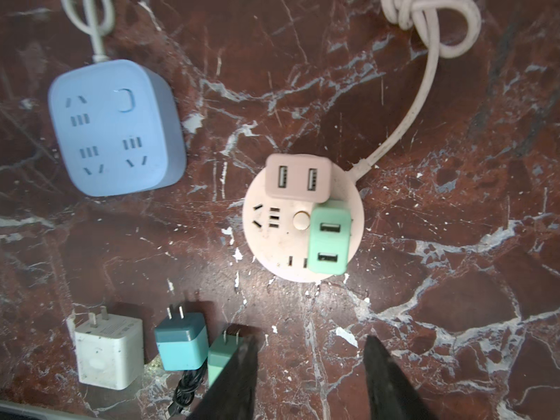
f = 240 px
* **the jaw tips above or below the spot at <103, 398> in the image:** above
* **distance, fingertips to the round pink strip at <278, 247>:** 110 millimeters
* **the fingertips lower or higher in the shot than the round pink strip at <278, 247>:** lower
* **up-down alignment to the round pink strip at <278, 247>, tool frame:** down: 27 millimeters
